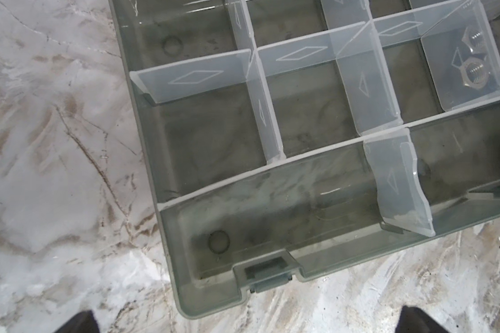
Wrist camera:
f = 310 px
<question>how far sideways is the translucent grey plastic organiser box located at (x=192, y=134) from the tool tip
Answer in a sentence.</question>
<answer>For the fingers to line up with the translucent grey plastic organiser box located at (x=192, y=134), the hand should shift 4cm left.</answer>
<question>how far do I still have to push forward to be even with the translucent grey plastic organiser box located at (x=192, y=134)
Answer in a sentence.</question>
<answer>Moving straight along its axis, the tool tip reaches the level of the translucent grey plastic organiser box located at (x=192, y=134) after 15cm.</answer>
